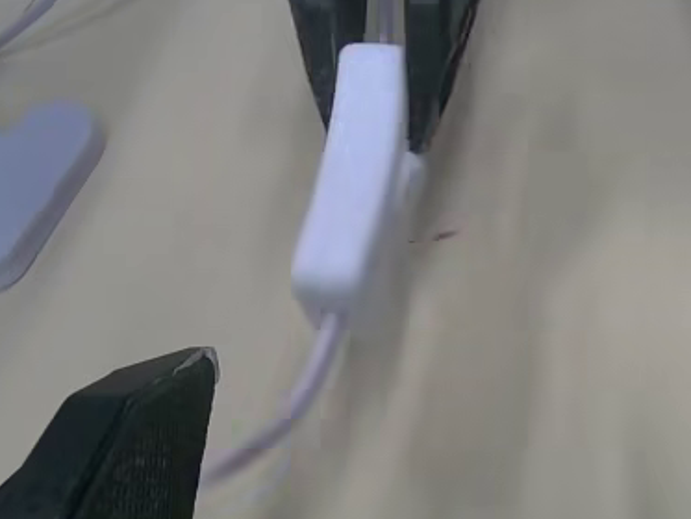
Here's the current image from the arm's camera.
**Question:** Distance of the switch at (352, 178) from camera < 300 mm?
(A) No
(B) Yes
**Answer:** B

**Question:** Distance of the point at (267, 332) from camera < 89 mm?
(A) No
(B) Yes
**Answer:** A

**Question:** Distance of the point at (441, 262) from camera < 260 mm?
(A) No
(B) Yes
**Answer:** B

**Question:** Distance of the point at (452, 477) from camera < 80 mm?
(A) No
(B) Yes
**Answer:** A

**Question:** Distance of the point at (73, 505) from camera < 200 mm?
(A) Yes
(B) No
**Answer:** A

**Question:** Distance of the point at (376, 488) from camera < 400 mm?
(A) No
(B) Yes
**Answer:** B

